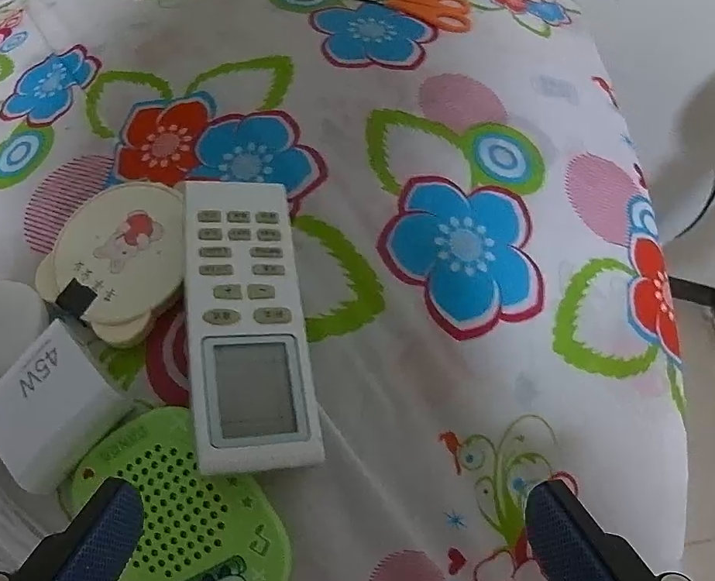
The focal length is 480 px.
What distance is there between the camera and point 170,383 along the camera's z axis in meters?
0.183

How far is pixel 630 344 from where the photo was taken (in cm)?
20.9

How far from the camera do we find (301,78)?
0.262 metres

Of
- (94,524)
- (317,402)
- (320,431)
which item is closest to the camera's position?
(94,524)

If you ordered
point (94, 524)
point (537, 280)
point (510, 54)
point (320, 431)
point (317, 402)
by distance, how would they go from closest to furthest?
point (94, 524) → point (320, 431) → point (317, 402) → point (537, 280) → point (510, 54)

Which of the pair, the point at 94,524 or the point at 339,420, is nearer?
the point at 94,524

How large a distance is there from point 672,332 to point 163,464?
0.835ft

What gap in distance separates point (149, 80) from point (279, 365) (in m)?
0.208

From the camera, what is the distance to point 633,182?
10.11 inches

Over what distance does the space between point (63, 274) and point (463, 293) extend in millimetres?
183

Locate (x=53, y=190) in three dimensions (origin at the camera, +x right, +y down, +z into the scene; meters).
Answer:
(-0.163, -0.060, 0.219)

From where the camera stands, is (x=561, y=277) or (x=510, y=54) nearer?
(x=561, y=277)

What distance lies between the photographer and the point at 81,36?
28.0 cm

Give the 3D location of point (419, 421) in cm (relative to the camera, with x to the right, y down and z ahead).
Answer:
(2.5, 5.2, 18.5)

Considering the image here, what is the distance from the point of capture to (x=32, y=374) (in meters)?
0.153

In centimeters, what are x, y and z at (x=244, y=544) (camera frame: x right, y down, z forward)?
(-4.1, 9.1, 15.2)

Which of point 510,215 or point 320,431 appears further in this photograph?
point 510,215

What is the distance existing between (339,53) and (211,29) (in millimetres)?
92

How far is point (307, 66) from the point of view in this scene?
268 millimetres

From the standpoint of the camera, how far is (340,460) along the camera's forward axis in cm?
17.5

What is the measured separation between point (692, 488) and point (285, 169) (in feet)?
4.007

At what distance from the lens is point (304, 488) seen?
0.170 m

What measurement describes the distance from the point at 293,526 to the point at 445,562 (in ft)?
0.202
